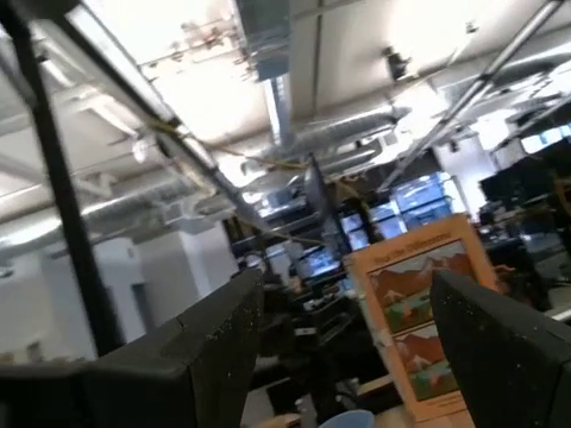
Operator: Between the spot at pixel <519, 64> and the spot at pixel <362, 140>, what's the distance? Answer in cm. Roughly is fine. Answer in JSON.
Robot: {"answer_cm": 204}
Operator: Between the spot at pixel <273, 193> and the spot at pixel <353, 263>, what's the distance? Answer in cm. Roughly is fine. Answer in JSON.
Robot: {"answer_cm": 469}
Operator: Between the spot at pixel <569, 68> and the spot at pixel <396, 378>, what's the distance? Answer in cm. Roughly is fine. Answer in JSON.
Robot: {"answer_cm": 552}
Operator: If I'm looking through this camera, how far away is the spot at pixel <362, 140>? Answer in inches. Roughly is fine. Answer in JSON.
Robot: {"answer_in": 196}
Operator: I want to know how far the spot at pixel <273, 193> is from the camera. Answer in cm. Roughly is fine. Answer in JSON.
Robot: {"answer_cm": 529}
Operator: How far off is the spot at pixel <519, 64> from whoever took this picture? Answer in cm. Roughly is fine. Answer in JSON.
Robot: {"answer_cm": 433}
